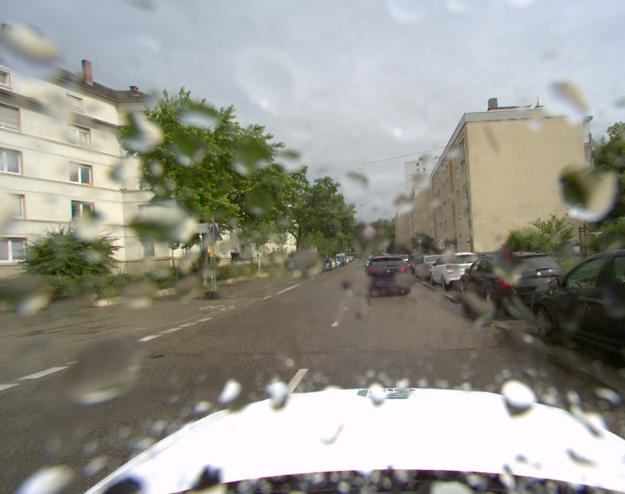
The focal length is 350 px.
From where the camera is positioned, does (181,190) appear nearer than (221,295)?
No

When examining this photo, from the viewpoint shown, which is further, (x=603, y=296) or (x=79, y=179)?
(x=79, y=179)

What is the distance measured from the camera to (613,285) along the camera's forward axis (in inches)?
152

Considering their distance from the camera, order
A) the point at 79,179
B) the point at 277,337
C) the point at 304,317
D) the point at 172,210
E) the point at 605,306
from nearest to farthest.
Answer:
1. the point at 605,306
2. the point at 277,337
3. the point at 304,317
4. the point at 172,210
5. the point at 79,179

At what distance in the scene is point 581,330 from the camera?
4.26 m

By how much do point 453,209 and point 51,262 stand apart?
41225mm

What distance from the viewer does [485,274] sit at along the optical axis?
7.64 m

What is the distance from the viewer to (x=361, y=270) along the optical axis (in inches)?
507

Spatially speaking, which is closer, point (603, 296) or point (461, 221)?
point (603, 296)

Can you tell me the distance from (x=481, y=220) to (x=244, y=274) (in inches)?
949

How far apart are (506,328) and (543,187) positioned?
112 feet

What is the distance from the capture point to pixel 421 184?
72324 mm

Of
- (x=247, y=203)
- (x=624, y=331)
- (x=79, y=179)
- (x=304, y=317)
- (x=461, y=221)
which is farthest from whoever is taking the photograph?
(x=461, y=221)

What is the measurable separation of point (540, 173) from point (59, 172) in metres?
42.8

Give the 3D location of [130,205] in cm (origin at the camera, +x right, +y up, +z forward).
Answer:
(-1546, 352, 3503)

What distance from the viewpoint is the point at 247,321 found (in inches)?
366

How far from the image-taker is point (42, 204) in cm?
3023

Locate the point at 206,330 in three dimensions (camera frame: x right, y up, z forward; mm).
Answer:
(-2226, -1815, 8375)

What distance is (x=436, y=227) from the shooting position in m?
61.1

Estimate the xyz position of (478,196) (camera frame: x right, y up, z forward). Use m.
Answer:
(17.60, 5.30, 35.09)

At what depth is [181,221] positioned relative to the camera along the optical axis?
19427mm

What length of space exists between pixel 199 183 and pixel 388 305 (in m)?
13.0

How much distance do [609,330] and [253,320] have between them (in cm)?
756
